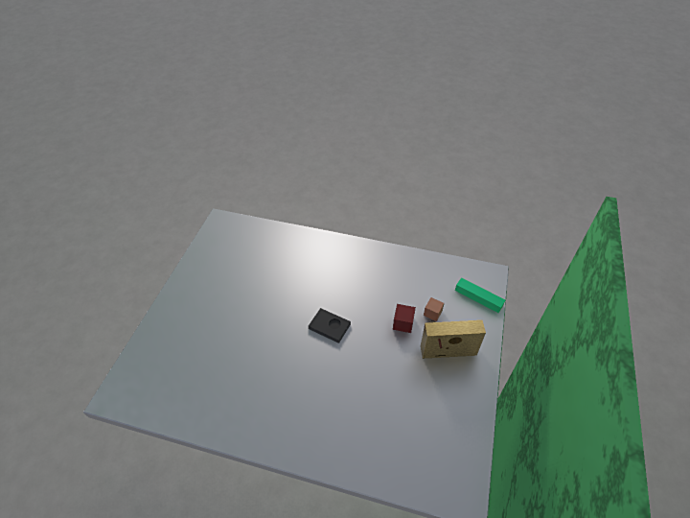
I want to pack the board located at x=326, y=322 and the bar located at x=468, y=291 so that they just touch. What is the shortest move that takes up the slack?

About 264 mm.

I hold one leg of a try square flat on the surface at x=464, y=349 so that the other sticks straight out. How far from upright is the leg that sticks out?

About 90°.

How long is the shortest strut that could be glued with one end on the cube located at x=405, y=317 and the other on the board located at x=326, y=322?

About 94 mm.

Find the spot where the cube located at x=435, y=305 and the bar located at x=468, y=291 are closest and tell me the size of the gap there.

About 69 mm.

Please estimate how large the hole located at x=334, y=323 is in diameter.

About 28 mm.

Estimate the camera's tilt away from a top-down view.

About 40°.

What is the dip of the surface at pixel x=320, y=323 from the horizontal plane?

About 0°.

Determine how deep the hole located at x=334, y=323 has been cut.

About 6 mm.

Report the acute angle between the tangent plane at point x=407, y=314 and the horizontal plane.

About 0°.

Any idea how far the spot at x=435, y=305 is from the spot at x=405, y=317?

About 79 mm.

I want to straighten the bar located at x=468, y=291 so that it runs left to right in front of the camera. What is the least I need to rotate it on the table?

About 36°.

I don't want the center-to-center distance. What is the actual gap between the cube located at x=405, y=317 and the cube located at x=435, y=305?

About 22 mm.

